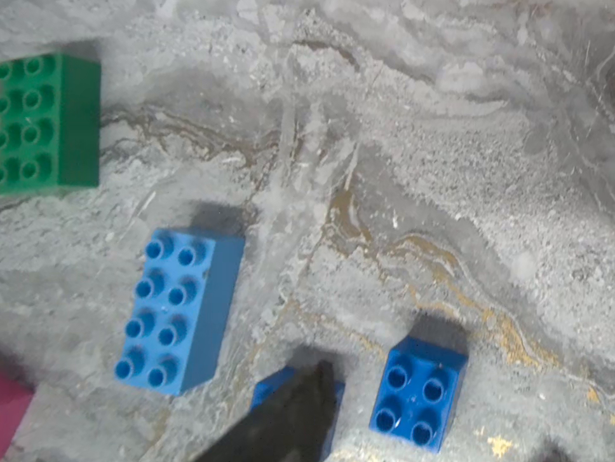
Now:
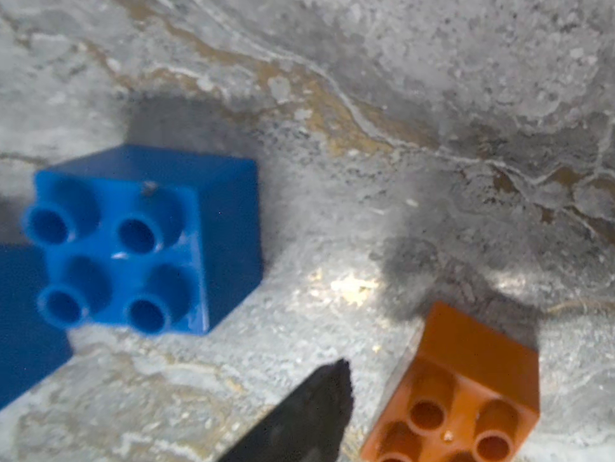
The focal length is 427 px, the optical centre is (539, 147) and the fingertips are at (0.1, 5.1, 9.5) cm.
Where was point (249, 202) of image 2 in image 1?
[461, 380]
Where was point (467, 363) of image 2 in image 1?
out of view
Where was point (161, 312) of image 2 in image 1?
[429, 434]
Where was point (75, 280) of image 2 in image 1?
[392, 408]
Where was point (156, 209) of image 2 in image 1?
[441, 379]
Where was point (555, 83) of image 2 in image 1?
out of view
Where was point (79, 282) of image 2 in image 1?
[393, 409]
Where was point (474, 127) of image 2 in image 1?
[582, 360]
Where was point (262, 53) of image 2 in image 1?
[487, 303]
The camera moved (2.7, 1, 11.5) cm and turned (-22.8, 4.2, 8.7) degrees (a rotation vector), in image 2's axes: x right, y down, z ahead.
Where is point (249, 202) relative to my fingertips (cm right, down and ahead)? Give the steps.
Match in image 1: (461, 380)
Lens distortion: small
Without the rotation = (461, 380) rotated by (22.8, -4.2, -8.7) degrees = (460, 202)
Disparity in x = 460 - 249 = 211 px
Pixels from centre = 460 - 539 = -79 px
Depth = (focal length * move right - pixels from centre * move ahead) / disparity = (427 * 2.7 - (-79) * 11.5) / 211 = (1152.9 - (-908.5)) / 211 = 2061.4 / 211 = 9.8 cm
Right of the camera = (x - centre x) * depth / focal length = (249 - 539) * 9.8 / 427 = -6.7 cm
Down from the camera = (y - centre y) * depth / focal length = (202 - 147) * 9.8 / 427 = 1.3 cm
From the fingertips = (right, down, depth) - fingertips = (-6.7, 1.3, 9.8) - (0.1, 5.1, 9.5) = (-6.8, -3.8, 0.3) cm
Between the fingers? no
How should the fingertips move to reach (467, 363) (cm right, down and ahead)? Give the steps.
Match in image 1: out of view, so can't triangulate
Depth: about 9.9 cm
Right of the camera: about -1.7 cm
Down from the camera: about 4.6 cm
From the fingertips = (right, down, depth) - fingertips = (-1.7, 4.6, 9.9) - (0.1, 5.1, 9.5) = (-1.8, -0.5, 0.4) cm
Between the fingers? maybe
